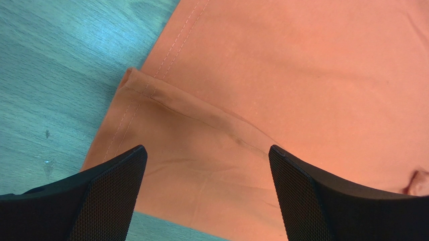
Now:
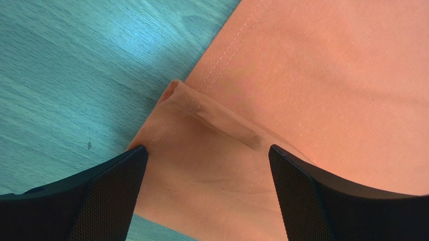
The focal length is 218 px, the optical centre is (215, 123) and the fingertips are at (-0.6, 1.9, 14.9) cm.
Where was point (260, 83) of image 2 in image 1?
[213, 66]
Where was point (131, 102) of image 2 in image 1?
[87, 88]
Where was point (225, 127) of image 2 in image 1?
[183, 108]
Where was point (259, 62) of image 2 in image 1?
[210, 47]
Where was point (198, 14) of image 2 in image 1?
[145, 0]
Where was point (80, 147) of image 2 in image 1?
[38, 136]
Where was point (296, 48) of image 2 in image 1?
[243, 33]
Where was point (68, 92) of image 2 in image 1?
[18, 81]
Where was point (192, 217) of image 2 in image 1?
[162, 198]
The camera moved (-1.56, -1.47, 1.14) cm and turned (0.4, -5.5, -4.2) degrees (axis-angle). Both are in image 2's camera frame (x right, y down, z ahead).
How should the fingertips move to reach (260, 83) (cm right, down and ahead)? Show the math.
Match in image 1: (213, 66)
Lens distortion: small
Corrected for the turn = (213, 66) rotated by (-0.4, 5.5, 4.2) degrees = (238, 68)
Shift in x = 238 - 260 = -22 px
Pixels from centre = 238 - 215 = 23 px
Depth = (focal length × move right - pixels from centre × move ahead) / shift = (218 × (-1.56) - 23 × 1.14) / (-22) = (-340.08 - 26.22) / (-22) = -366.3 / (-22) = 16.7 cm
Right of the camera = (x - centre x) × depth / focal length = (260 - 215) × 16.7 / 218 = 3.4 cm
Down from the camera = (y - centre y) × depth / focal length = (83 - 123) × 16.7 / 218 = -3.1 cm
From the fingertips = (right, down, depth) - fingertips = (3.4, -3.1, 16.7) - (-0.6, 1.9, 14.9) = (4.0, -5.0, 1.8) cm
Is that point where the fingertips would close? no
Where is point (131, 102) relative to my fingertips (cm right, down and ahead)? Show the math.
Match in image 1: (87, 88)
Lens distortion: small
Corrected for the turn = (87, 88) rotated by (-0.4, 5.5, 4.2) degrees = (116, 83)
Shift in y = 83 - 102 = -19 px
Pixels from centre = 83 - 123 = -40 px
Depth = (focal length × move down - pixels from centre × move ahead) / shift = (218 × (-1.47) - (-40) × 1.14) / (-19) = (-320.46 - (-45.6)) / (-19) = -274.86 / (-19) = 14.5 cm
Right of the camera = (x - centre x) × depth / focal length = (131 - 215) × 14.5 / 218 = -5.6 cm
Down from the camera = (y - centre y) × depth / focal length = (102 - 123) × 14.5 / 218 = -1.4 cm
From the fingertips = (right, down, depth) - fingertips = (-5.6, -1.4, 14.5) - (-0.6, 1.9, 14.9) = (-5.0, -3.3, -0.4) cm
Is that point where the fingertips would close? no
